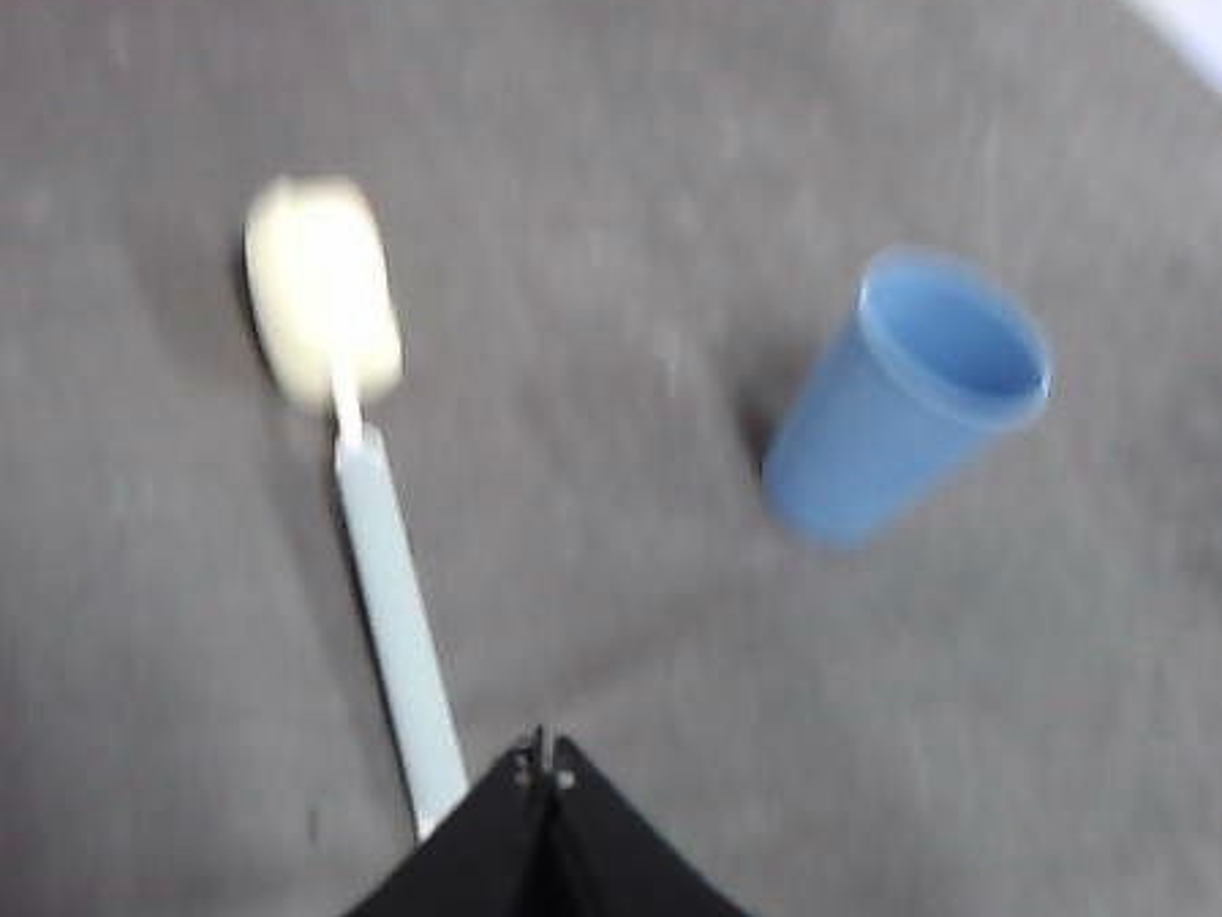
- the cup grasp width (millimeters): 72
- max dimension of the cup (millimeters): 121
- estimated depth of the brush handle (millimeters): 419
- the cup depth (millimeters): 458
